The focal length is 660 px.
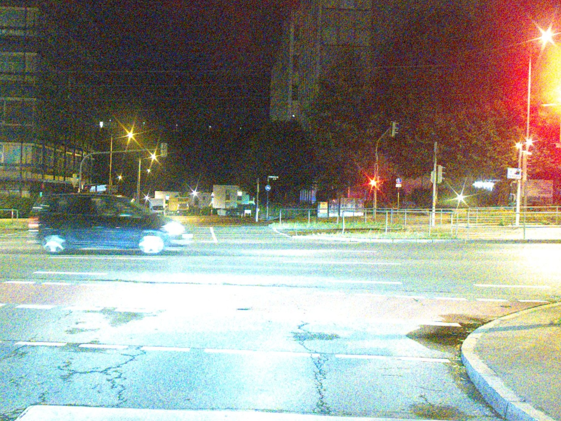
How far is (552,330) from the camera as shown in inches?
332

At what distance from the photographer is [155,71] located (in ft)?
90.4

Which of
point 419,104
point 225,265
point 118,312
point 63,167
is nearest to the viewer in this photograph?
point 118,312

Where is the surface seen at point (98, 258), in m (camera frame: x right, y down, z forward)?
(-4.73, 1.18, 17.05)

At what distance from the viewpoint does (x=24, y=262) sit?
15.9 m

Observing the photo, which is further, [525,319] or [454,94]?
[454,94]

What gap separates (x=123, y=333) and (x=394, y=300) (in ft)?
16.2

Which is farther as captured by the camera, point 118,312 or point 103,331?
point 118,312

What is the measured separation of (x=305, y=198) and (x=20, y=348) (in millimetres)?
61986

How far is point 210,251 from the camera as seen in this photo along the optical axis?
19.9m

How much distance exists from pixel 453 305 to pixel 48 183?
57883 millimetres

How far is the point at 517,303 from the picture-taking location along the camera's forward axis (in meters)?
11.1

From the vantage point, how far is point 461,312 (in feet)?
33.0

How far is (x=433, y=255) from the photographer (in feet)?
63.2

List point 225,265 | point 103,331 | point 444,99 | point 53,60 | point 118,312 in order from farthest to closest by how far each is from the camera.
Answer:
point 53,60
point 444,99
point 225,265
point 118,312
point 103,331

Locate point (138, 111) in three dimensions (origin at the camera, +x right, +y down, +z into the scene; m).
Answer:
(-6.72, -4.47, 30.89)

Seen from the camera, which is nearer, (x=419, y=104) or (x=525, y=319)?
(x=525, y=319)

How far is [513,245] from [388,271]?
8.26 metres

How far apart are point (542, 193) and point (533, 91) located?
8.57 metres

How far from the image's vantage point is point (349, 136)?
5301 centimetres

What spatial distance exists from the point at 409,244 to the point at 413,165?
41483 millimetres

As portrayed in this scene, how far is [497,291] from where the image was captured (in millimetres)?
12573

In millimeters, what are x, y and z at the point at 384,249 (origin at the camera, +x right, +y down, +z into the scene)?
(3211, 1157, 20733)
